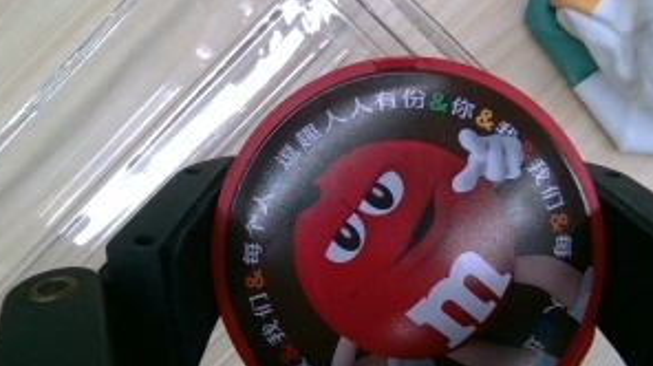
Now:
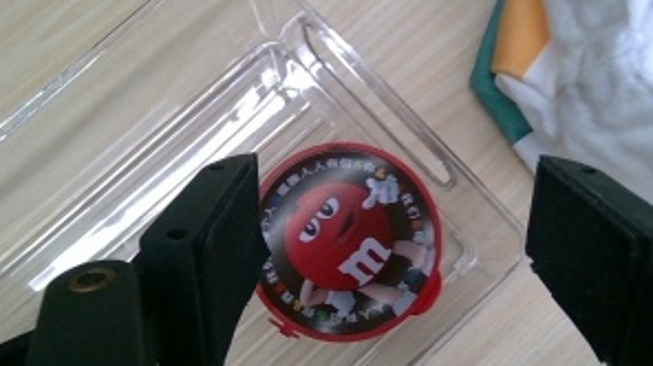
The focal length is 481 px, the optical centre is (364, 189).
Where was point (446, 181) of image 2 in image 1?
hidden
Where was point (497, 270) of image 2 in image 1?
hidden
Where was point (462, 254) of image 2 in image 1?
hidden
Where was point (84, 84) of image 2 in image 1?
[108, 42]
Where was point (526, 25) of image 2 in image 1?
out of view
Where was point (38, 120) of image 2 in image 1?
[65, 83]
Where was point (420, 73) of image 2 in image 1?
[469, 10]
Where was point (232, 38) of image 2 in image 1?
out of view
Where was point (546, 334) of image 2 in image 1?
hidden
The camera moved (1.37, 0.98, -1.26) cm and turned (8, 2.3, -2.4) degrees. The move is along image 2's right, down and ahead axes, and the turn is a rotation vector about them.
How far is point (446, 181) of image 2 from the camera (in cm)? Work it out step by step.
Match in image 1: hidden, so can't triangulate
Depth by eye ≈ 23.7 cm
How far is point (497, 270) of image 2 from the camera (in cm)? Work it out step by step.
Match in image 1: hidden, so can't triangulate
Depth by eye ≈ 23.1 cm
